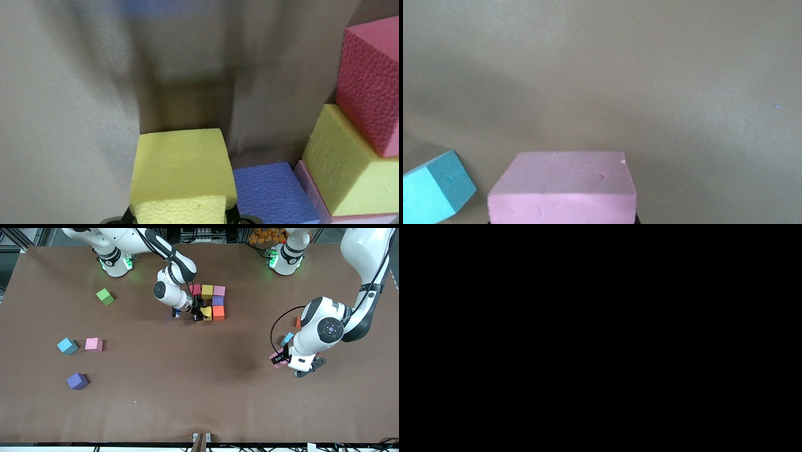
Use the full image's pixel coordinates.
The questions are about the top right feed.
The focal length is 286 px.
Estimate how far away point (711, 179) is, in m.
0.347
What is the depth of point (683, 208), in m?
0.354
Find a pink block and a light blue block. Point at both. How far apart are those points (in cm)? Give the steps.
Pink block: at (561, 215), depth ≈ 12.0 cm
Light blue block: at (425, 192), depth ≈ 29.4 cm
Offset across the image ≈ 16.0 cm
Depth offset = 29.4 - 12.0 = 17.4 cm
Total distance = √(offset across the image² + depth offset²) = √(16.0² + 17.4²) = 23.6 cm
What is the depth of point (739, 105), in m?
0.328
